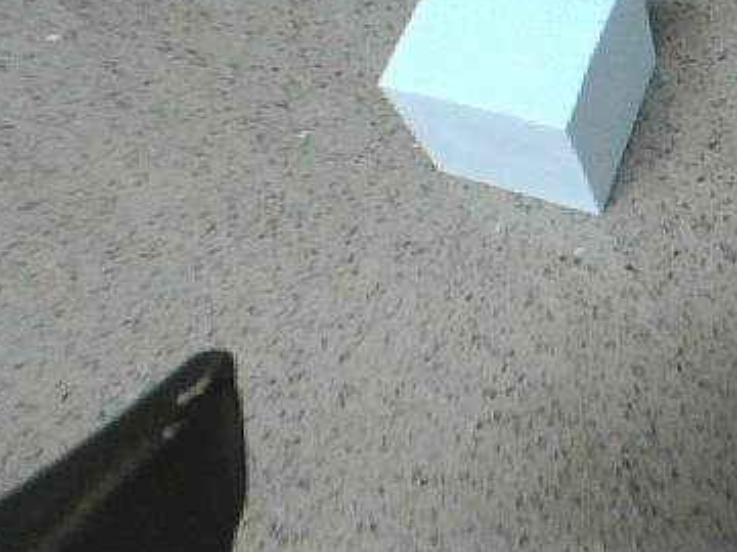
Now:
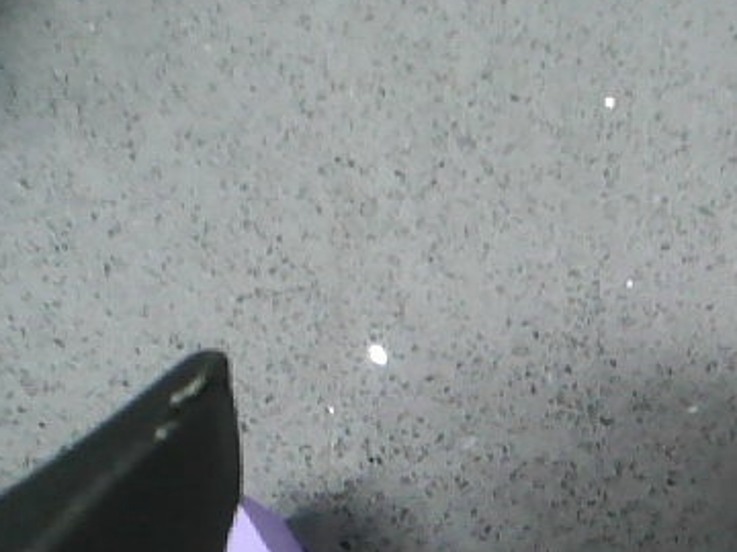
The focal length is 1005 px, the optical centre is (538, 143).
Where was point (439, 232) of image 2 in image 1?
[684, 329]
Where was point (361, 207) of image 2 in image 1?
[595, 307]
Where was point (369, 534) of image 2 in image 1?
out of view
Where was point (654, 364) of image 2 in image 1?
out of view
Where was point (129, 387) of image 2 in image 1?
[378, 524]
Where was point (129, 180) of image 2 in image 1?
[355, 296]
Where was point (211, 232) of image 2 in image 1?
[442, 346]
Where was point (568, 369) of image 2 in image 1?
out of view
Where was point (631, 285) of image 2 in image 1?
out of view
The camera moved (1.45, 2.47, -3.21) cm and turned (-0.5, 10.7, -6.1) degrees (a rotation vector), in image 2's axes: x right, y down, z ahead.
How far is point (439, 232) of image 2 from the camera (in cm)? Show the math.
In image 1: (684, 329)
Lens distortion: small
Without the rotation = (684, 329) rotated by (0.5, -10.7, 6.1) degrees = (476, 323)
Disparity in y = 323 - 232 = 91 px
Pixels from centre = 323 - 143 = 180 px
Depth = (focal length · move down - pixels from centre · move ahead) / disparity = (1005 · 2.47 - 180 · (-3.21)) / 91 = (2482.35 - (-577.8)) / 91 = 3060.15 / 91 = 33.6 cm
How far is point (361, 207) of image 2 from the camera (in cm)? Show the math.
In image 1: (595, 307)
Lens distortion: small
Without the rotation = (595, 307) rotated by (0.5, -10.7, 6.1) degrees = (389, 294)
Disparity in y = 294 - 207 = 87 px
Pixels from centre = 294 - 143 = 151 px
Depth = (focal length · move down - pixels from centre · move ahead) / disparity = (1005 · 2.47 - 151 · (-3.21)) / 87 = (2482.35 - (-484.71)) / 87 = 2967.06 / 87 = 34.1 cm
